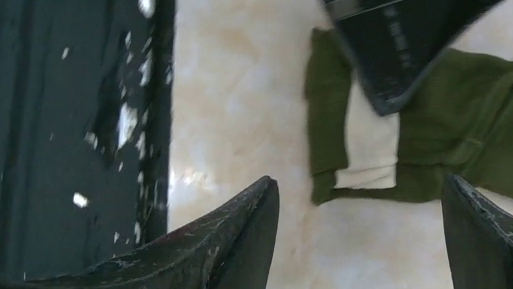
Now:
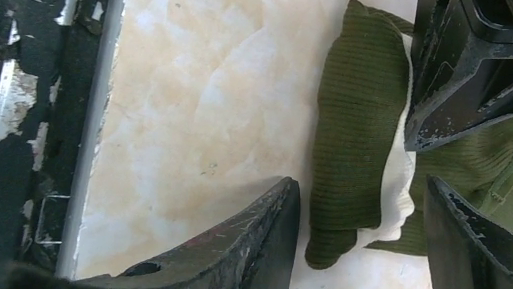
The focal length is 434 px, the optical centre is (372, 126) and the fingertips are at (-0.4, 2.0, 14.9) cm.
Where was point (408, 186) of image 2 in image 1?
[393, 144]
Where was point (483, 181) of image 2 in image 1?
[456, 132]
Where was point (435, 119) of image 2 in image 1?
[380, 82]
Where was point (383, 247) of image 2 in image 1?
[387, 197]
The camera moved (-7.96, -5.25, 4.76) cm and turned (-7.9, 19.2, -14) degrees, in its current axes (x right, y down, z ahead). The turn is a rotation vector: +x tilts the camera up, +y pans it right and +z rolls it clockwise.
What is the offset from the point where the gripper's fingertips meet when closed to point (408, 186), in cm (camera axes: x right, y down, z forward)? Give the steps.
Match in image 1: (393, 144)
Lens distortion: small
Without the rotation = (393, 144) rotated by (7.9, -19.2, 14) degrees = (247, 70)
Shift in x = 247 - 408 = -161 px
Pixels from centre = 247 - 372 = -125 px
Depth = (focal length * move right - pixels from centre * move ahead) / shift = (434 * (-7.96) - (-125) * 4.76) / (-161) = (-3454.64 - (-595)) / (-161) = -2859.64 / (-161) = 17.8 cm
Right of the camera = (x - centre x) * depth / focal length = (408 - 372) * 17.8 / 434 = 1.5 cm
Down from the camera = (y - centre y) * depth / focal length = (186 - 126) * 17.8 / 434 = 2.5 cm
Offset = (right, down, depth) - fingertips = (1.5, 2.5, 17.8) - (-0.4, 2.0, 14.9) = (1.9, 0.5, 2.9) cm
Between the fingers? no
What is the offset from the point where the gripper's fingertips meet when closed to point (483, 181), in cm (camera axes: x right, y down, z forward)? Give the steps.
Match in image 1: (456, 132)
Lens distortion: small
Without the rotation = (456, 132) rotated by (7.9, -19.2, 14) degrees = (314, 74)
Shift in x = 314 - 483 = -169 px
Pixels from centre = 314 - 372 = -58 px
Depth = (focal length * move right - pixels from centre * move ahead) / shift = (434 * (-7.96) - (-58) * 4.76) / (-169) = (-3454.64 - (-276.08)) / (-169) = -3178.56 / (-169) = 18.8 cm
Right of the camera = (x - centre x) * depth / focal length = (483 - 372) * 18.8 / 434 = 4.8 cm
Down from the camera = (y - centre y) * depth / focal length = (181 - 126) * 18.8 / 434 = 2.4 cm
Offset = (right, down, depth) - fingertips = (4.8, 2.4, 18.8) - (-0.4, 2.0, 14.9) = (5.2, 0.4, 3.9) cm
Between the fingers? no
